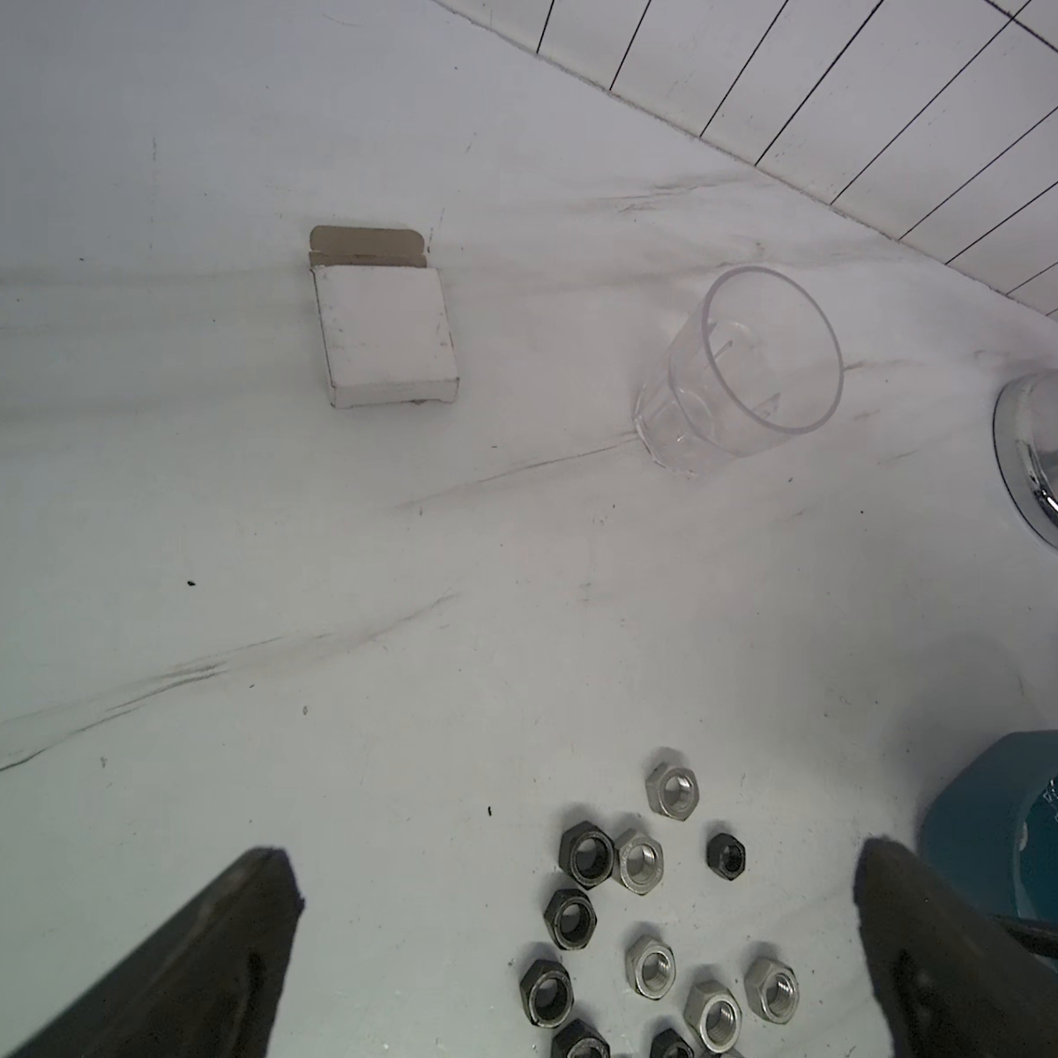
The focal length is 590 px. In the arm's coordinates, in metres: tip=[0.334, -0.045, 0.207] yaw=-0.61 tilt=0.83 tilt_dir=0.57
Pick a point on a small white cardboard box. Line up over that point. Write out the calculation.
Small white cardboard box: pixel (389, 337)
Going straight down, the gripper lands at: (386, 769)
Offset right in the image ≈ -0.015 m
Offset up in the image ≈ 0.187 m
Image right, in the arm's axes = (cos(yaw), sin(yaw)) = (cos(-0.61), sin(-0.61)) = (0.820, -0.573)
Image up, in the arm's axes = (-sin(yaw), cos(yaw)) = (0.573, 0.820)
Move = offset right * image right + offset up * image up = -0.015 * (0.820, -0.573) + 0.187 * (0.573, 0.820) = (0.095, 0.162) m
Goal = tip + move = (0.334, -0.045) + (0.095, 0.162) = (0.429, 0.117) m
Length of the move = sqrt(0.095^2 + 0.162^2) = 0.188 m
Lined up before the move (within 0.02 m)? 0.188 >= 0.02, so no
